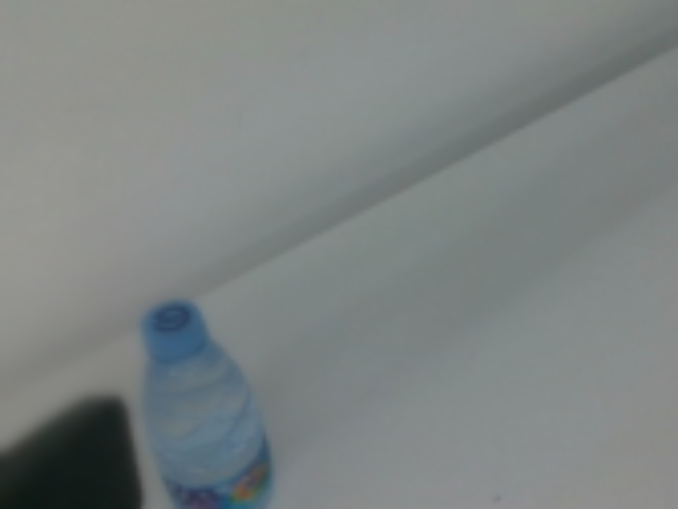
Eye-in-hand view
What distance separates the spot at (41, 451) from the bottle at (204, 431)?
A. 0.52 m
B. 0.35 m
B.

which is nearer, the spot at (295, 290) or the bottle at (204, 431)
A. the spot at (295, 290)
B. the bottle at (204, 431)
B.

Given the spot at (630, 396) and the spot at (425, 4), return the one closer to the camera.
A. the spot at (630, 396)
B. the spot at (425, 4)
A.

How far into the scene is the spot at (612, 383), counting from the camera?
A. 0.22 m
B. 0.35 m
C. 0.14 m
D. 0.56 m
D.

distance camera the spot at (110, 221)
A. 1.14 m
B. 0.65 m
B.

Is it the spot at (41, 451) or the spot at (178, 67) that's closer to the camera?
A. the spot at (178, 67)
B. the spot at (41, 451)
B.

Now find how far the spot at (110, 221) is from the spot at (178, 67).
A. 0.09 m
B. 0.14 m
B.

